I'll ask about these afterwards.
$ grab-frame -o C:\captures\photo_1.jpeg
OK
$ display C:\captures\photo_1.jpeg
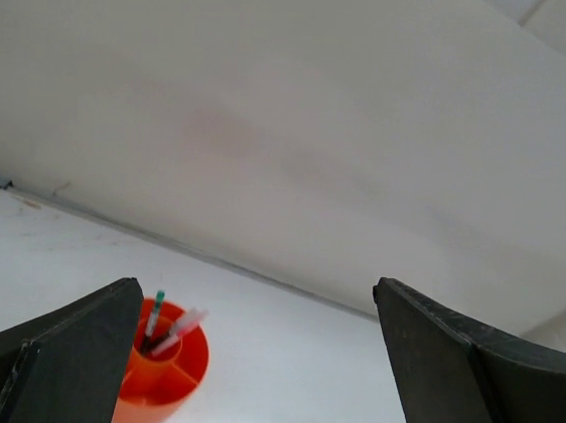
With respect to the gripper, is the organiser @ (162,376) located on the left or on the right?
Left, that's it.
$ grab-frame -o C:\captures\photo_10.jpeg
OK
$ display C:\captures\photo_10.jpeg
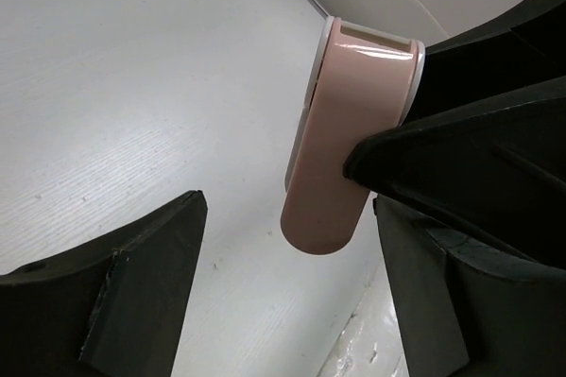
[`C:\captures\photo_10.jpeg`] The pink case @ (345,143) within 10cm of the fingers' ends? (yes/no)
Yes
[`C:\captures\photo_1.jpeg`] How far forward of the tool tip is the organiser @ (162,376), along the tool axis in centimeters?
That'd be 9.6cm.
